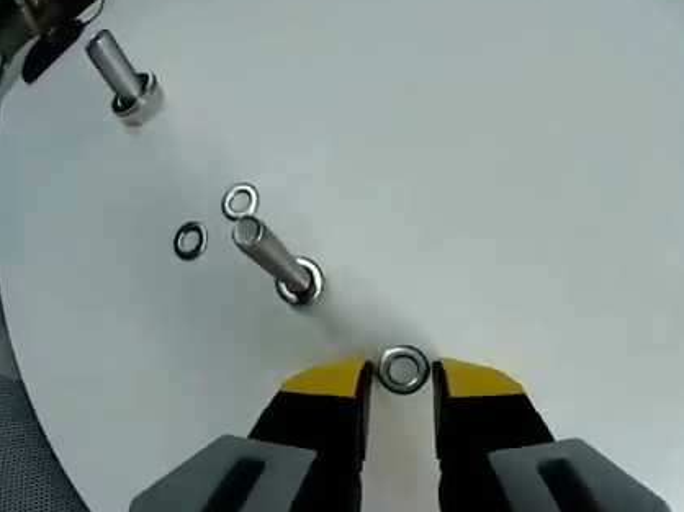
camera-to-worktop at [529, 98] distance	15.3 cm.
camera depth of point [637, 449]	9.3 cm.
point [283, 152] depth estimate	16.1 cm.
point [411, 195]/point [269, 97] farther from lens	Point [269, 97].
